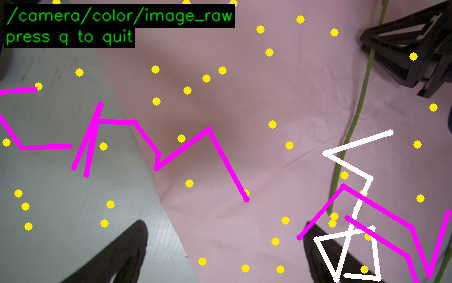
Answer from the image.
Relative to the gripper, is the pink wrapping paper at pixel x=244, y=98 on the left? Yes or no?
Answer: No.
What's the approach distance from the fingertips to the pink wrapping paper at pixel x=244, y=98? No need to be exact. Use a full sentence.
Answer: The axial distance from the jaws to the pink wrapping paper at pixel x=244, y=98 is 0.13 metres.
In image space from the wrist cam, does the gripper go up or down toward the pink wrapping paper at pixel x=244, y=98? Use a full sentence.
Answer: For the fingers to point right at the pink wrapping paper at pixel x=244, y=98, the wrist-cam view says move up.
